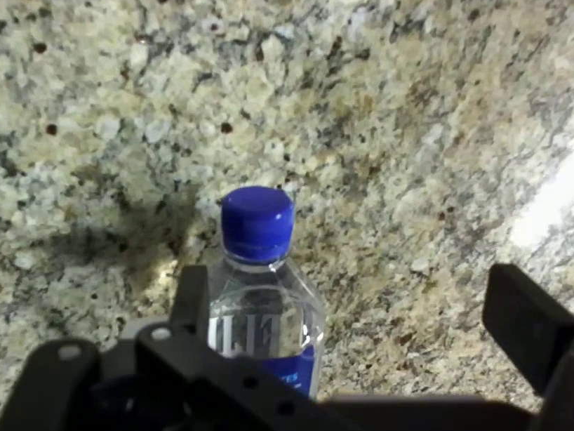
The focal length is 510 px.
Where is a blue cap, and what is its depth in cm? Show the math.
Location: (259, 208)
Edges: (257, 186), (257, 262)
Apparent size = 262 - 186 = 76 px
Real size ≈ 3.3 cm
Depth = focal length · real size / apparent size = 510 · 3.3 / 76 = 22.1 cm
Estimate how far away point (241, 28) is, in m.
0.211
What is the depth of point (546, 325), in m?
0.129
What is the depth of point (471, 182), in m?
0.262
